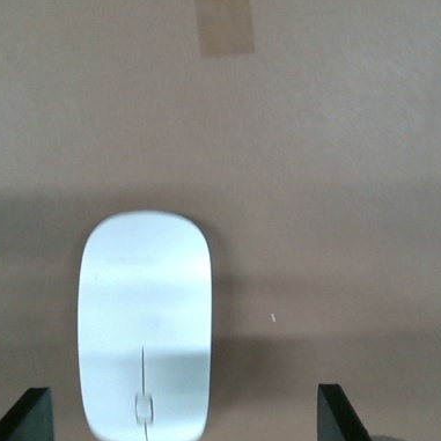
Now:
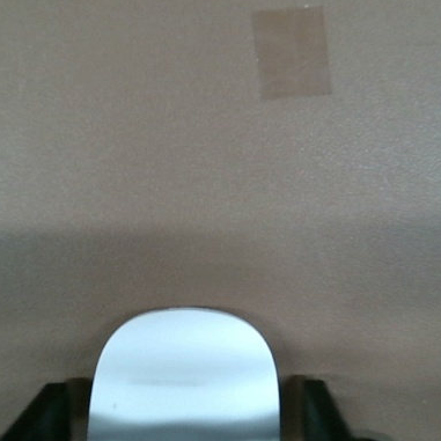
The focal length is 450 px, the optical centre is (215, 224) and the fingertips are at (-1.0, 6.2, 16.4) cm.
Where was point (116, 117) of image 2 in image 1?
[93, 72]
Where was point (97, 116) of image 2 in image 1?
[78, 72]
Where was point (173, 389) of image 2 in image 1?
[136, 267]
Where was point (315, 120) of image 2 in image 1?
[242, 72]
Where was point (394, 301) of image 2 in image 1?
[304, 226]
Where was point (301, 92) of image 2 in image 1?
[231, 50]
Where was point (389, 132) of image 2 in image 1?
[298, 81]
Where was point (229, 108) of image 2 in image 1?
[178, 64]
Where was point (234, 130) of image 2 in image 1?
[181, 80]
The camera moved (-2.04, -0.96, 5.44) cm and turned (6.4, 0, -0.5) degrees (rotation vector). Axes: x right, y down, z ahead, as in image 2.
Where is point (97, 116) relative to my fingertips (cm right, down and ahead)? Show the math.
Match in image 1: (78, 72)
Lens distortion: small, but the point shifts too little to triangulate reliably
Estimated depth ≈ 14.5 cm
Right of the camera = (x - centre x) · depth / focal length = (97 - 215) · 14.5 / 450 = -3.8 cm
Down from the camera = (y - centre y) · depth / focal length = (116 - 224) · 14.5 / 450 = -3.5 cm
From the fingertips = (right, down, depth) - fingertips = (-3.8, -3.5, 14.5) - (-1.0, 6.2, 16.4) = (-2.8, -9.7, -1.9) cm
Between the fingers? no
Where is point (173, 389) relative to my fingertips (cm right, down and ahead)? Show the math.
Match in image 1: (136, 267)
Lens distortion: small
Corrected for the turn = (136, 267) rotated by (-6.4, 0, 0.5) degrees = (134, 318)
Shift in y = 318 - 389 = -71 px
Pixels from centre = 318 - 224 = 94 px
Depth = (focal length · move down - pixels from centre · move ahead) / shift = (450 · (-0.96) - 94 · 5.44) / (-71) = (-432 - 511.36) / (-71) = -943.36 / (-71) = 13.3 cm
Right of the camera = (x - centre x) · depth / focal length = (173 - 215) · 13.3 / 450 = -1.2 cm
Down from the camera = (y - centre y) · depth / focal length = (389 - 224) · 13.3 / 450 = 4.9 cm
From the fingertips = (right, down, depth) - fingertips = (-1.2, 4.9, 13.3) - (-1.0, 6.2, 16.4) = (-0.2, -1.3, -3.1) cm
Between the fingers? maybe
